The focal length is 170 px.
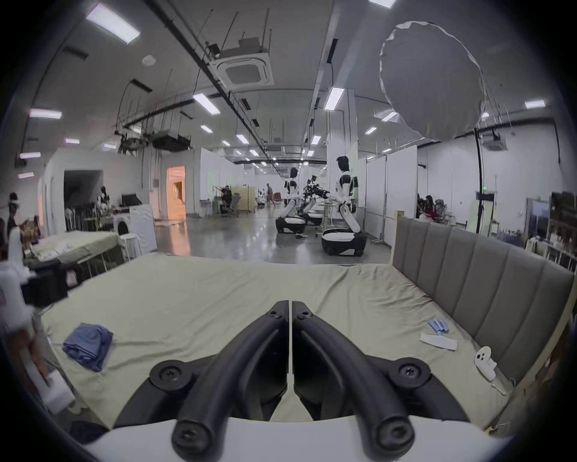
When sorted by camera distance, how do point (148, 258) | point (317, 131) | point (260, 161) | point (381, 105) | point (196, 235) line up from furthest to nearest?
1. point (260, 161)
2. point (317, 131)
3. point (381, 105)
4. point (196, 235)
5. point (148, 258)

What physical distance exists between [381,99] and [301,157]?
472.6cm

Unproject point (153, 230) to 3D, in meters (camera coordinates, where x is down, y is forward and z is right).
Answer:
(-0.020, 2.434, -2.396)

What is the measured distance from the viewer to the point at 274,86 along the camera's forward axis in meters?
4.83

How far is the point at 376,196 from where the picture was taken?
11.063 ft

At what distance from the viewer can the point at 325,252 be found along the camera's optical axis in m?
2.74

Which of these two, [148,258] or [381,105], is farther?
[381,105]

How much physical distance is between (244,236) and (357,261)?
2.52 meters

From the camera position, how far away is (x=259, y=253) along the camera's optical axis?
8.962ft

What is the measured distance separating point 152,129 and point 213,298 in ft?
26.93

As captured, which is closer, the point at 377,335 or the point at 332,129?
the point at 377,335

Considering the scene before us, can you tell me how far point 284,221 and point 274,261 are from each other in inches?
65.76

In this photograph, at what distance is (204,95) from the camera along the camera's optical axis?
9.462ft

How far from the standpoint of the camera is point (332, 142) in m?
5.46

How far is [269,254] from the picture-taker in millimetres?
2695

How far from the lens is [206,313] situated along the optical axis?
563 millimetres

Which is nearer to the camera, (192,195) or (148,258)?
(148,258)

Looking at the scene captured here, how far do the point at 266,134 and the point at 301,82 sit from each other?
12.860 ft

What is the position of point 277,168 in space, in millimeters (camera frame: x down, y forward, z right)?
(-2974, 7753, -530)

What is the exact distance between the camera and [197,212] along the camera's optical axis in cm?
666.8

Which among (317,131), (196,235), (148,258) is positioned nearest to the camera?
(148,258)

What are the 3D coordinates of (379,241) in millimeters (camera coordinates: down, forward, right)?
(200, 3117, 1829)

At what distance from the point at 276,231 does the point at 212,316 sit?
3.79m
